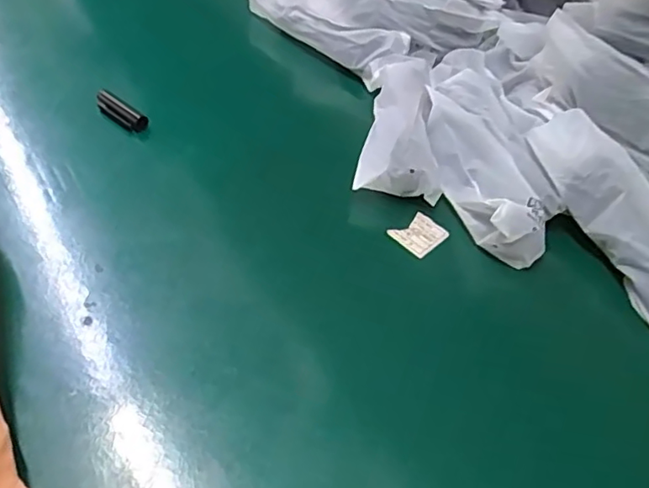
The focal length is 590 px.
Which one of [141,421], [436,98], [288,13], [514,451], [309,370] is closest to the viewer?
[436,98]

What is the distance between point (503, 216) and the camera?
0.308m

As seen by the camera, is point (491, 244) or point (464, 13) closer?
point (491, 244)

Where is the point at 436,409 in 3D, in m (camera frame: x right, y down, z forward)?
(0.134, 0.198, 0.711)

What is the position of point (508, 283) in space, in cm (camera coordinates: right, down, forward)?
(17.4, 3.7, 56.1)

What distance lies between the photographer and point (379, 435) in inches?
30.61

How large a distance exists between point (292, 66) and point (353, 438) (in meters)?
0.516

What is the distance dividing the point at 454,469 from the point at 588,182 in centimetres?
52.3

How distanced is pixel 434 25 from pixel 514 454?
0.494 m

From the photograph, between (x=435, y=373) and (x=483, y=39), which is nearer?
(x=483, y=39)

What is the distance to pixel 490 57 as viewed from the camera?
1.314ft

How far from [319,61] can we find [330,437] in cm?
54.8

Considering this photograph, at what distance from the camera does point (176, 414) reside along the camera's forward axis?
0.947 meters

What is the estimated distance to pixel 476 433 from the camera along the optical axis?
696mm

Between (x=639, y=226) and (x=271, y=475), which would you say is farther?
(x=271, y=475)

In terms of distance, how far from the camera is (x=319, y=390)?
81.4cm

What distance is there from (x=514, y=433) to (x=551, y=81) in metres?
0.449

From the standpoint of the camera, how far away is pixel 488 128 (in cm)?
35.9

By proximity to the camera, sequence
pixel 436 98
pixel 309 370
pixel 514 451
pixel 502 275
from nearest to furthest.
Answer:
pixel 436 98, pixel 502 275, pixel 514 451, pixel 309 370

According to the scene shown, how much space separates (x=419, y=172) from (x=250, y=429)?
67.0 centimetres

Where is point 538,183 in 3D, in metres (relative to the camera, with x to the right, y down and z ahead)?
(0.122, -0.035, 0.337)

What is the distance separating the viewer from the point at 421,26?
406 mm

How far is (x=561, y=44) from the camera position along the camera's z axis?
0.328 m
